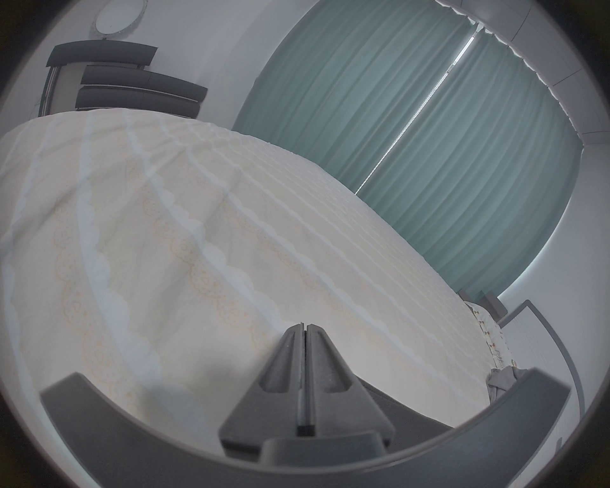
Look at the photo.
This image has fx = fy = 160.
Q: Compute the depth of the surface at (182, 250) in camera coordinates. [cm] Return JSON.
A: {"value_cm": 10.2}
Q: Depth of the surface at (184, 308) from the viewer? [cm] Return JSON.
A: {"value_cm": 7.9}
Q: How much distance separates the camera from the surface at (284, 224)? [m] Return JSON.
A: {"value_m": 0.212}
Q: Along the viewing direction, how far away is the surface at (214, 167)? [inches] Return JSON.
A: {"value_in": 8.5}
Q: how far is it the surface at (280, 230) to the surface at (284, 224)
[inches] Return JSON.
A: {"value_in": 0.8}
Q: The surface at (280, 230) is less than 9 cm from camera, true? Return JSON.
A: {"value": false}
